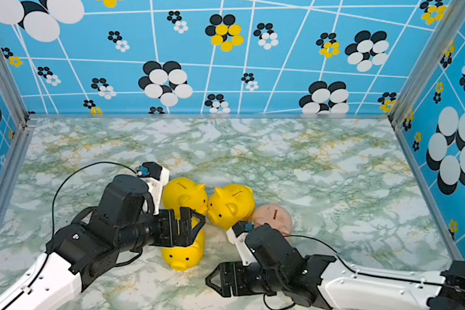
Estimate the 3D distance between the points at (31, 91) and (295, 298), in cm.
95.1
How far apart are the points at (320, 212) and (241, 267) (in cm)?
34.3
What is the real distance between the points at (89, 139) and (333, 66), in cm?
74.7
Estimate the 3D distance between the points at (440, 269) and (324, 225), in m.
0.27
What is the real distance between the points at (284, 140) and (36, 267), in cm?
84.2
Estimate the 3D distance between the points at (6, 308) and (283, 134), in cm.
91.3
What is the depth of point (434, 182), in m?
1.09
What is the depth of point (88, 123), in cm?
121.3
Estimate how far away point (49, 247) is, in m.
0.54
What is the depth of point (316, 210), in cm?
102.0
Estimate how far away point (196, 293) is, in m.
0.88
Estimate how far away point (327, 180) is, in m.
1.07
